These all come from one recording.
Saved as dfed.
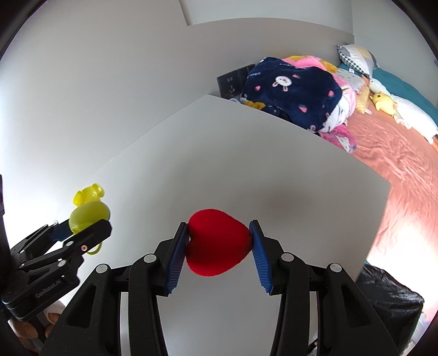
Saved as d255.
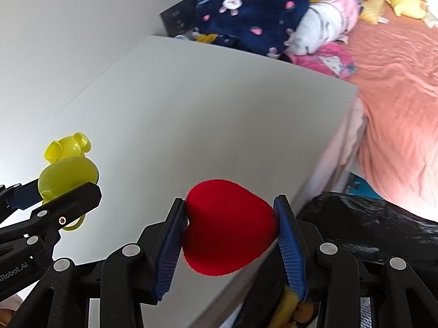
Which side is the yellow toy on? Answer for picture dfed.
left
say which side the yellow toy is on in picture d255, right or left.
left
